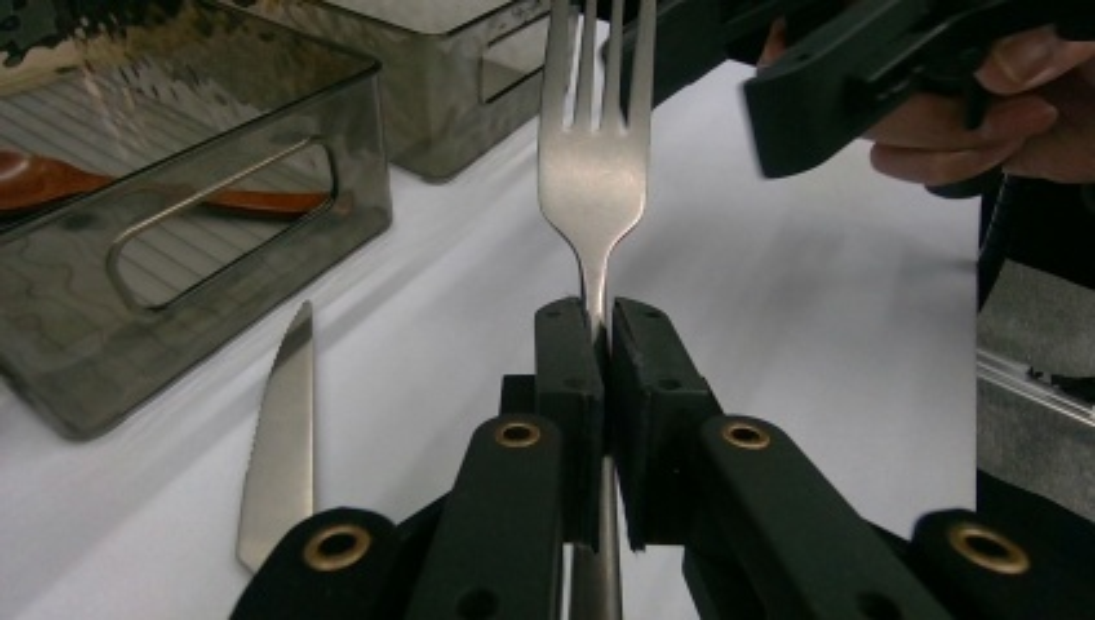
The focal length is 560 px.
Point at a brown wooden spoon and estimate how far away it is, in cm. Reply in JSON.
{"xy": [40, 179], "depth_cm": 24.1}
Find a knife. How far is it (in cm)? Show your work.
Pixel: (280, 494)
Opposite edges: (255, 433), (312, 440)
Size in pixels = √((312 − 255)² + (440 − 433)²) = 57 px
Real size ≈ 1.8 cm
Depth = focal length × real size / size in pixels = 560 × 1.8 / 57 = 17.7 cm
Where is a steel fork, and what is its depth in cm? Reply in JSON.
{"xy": [595, 145], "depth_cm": 13.2}
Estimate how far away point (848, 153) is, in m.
0.361
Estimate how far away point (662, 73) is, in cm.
16.4
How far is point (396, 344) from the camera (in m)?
0.219
